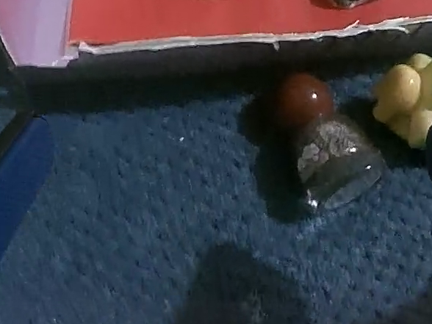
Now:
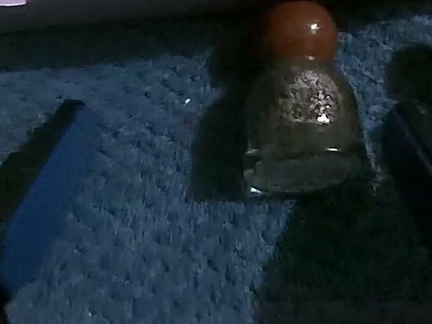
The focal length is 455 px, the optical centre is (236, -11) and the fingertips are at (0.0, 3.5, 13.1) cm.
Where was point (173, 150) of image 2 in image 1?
[171, 174]
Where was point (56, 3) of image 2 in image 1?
[89, 66]
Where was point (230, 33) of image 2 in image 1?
[212, 89]
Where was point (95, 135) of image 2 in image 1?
[116, 163]
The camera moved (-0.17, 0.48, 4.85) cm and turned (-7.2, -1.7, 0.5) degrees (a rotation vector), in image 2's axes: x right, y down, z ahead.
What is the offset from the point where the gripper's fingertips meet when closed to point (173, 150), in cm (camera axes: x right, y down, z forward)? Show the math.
In image 1: (171, 174)
Lens distortion: too large to triangulate
Depth ≈ 11.8 cm
Right of the camera ≈ -1.7 cm
Down from the camera ≈ 4.4 cm
From the fingertips = (right, down, depth) - fingertips = (-1.7, 4.4, 11.8) - (0.0, 3.5, 13.1) = (-1.7, 0.9, -1.3) cm
Between the fingers? yes
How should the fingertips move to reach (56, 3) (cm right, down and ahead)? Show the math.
In image 1: (89, 66)
Lens distortion: large, but it has little effect on this depth
Corrected for the turn = (89, 66) rotated by (7.2, 1.7, -0.5) degrees = (106, 9)
Disparity in x = 106 - 56 = 50 px
Pixels from centre = 106 - 236 = -130 px
Depth = (focal length × move right - pixels from centre × move ahead) / disparity = (455 × (-0.17) - (-130) × 4.85) / 50 = (-77.35 - (-630.5)) / 50 = 553.15 / 50 = 11.1 cm
Right of the camera ≈ -4.6 cm
Down from the camera ≈ 0.4 cm
From the fingertips = (right, down, depth) - fingertips = (-4.6, 0.4, 11.1) - (0.0, 3.5, 13.1) = (-4.6, -3.1, -2.0) cm
Between the fingers? no
